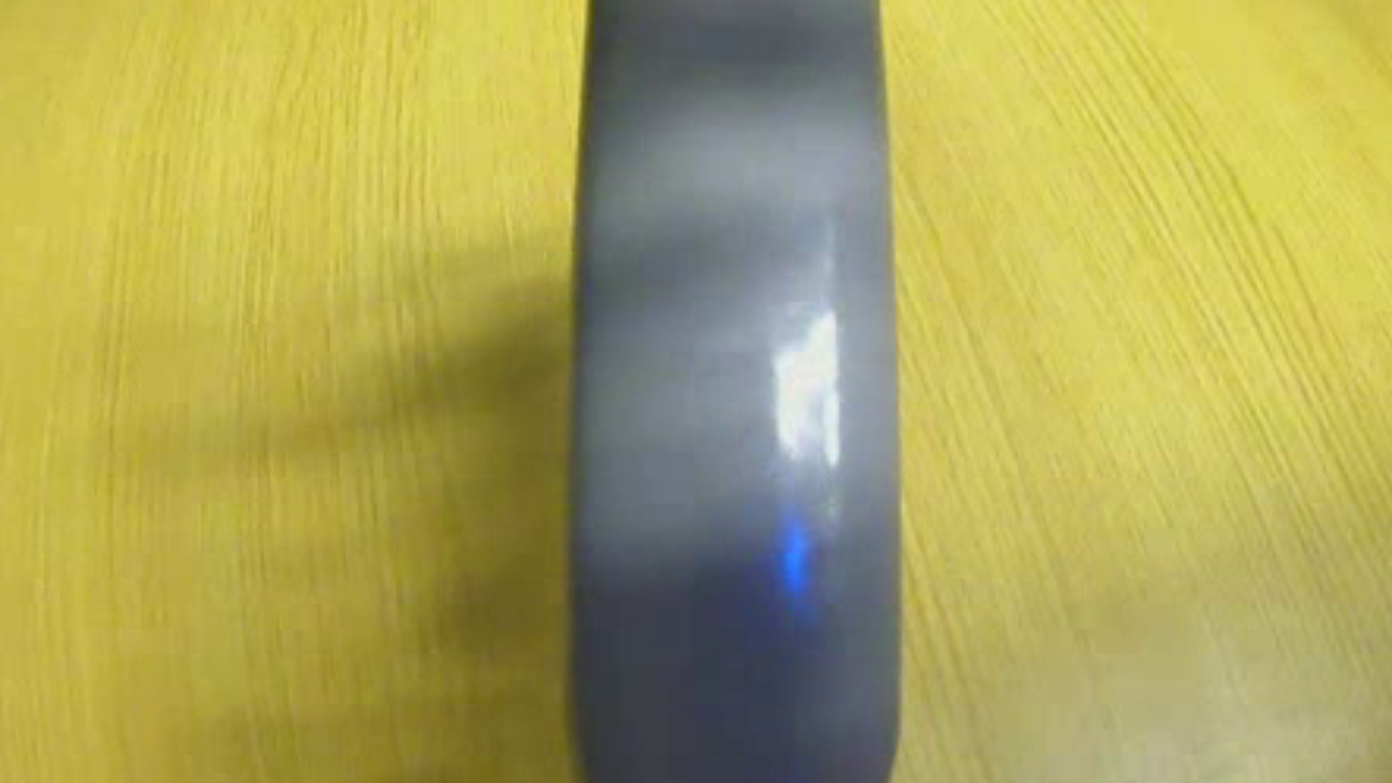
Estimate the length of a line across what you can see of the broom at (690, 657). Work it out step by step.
Physical size ≈ 3.8 cm
Opposite edges: (573, 657), (900, 657)
Size in pixels = 900 - 573 = 327 px
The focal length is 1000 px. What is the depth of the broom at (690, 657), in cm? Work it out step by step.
Distance = focal length * physical size / size in pixels = 1000 * 3.8 / 327 = 11.6 cm
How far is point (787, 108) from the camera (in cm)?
11.8
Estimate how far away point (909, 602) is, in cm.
25.6
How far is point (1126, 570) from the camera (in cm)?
25.5
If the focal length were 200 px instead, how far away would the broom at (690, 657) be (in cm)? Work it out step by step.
Distance = focal length * physical size / size in pixels = 200 * 3.8 / 327 = 2.3 cm
